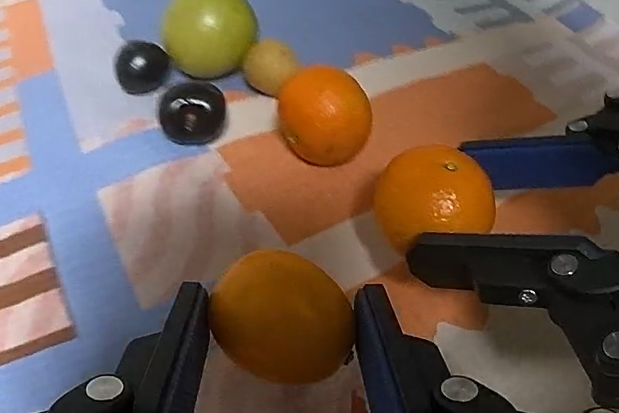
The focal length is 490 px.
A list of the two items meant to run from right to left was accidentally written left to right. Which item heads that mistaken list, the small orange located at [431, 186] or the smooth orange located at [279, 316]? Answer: the smooth orange
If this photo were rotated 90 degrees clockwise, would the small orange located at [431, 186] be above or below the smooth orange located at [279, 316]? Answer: below
